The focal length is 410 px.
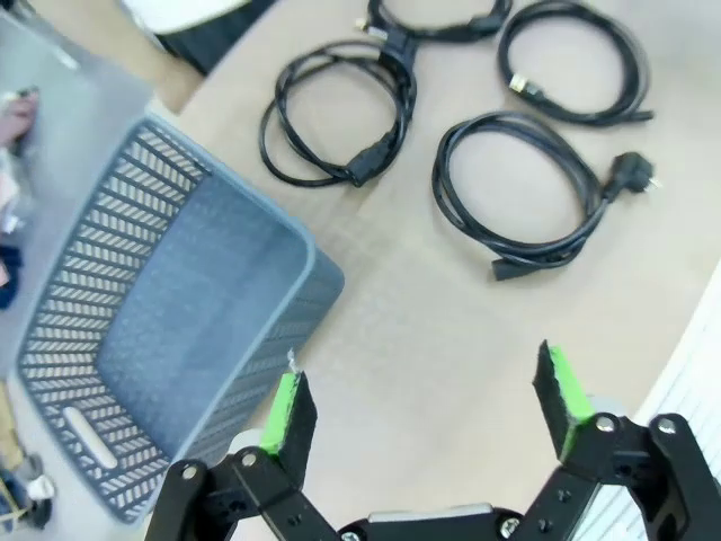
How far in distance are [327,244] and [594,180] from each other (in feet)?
0.860

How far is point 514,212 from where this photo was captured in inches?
13.94

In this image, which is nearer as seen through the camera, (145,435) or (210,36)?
(145,435)

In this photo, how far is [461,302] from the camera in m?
0.355

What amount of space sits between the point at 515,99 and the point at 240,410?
0.390 metres

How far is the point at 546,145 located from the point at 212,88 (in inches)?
15.09

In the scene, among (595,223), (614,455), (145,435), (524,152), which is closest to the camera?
(614,455)

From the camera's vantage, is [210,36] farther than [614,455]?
Yes

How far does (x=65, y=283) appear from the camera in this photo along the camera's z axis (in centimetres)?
33.1

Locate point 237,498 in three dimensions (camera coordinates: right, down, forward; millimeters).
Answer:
(-32, 56, 90)

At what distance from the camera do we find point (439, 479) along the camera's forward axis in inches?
13.39

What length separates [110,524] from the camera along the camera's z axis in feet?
1.335

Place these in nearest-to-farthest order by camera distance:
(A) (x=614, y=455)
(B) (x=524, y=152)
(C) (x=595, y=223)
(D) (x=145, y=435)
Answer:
(A) (x=614, y=455)
(C) (x=595, y=223)
(B) (x=524, y=152)
(D) (x=145, y=435)

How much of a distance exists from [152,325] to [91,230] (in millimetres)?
130

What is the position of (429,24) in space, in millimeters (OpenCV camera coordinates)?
(74, -282, 391)

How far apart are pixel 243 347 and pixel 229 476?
0.305m

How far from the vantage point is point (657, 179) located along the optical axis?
0.327 metres

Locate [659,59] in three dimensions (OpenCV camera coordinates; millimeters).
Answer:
(343, -253, 334)

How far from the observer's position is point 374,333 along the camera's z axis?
36.7cm

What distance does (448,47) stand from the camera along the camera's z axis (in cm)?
38.4

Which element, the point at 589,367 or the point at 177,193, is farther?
the point at 177,193

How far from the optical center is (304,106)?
40.9 centimetres

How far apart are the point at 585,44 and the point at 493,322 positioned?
1.067 feet
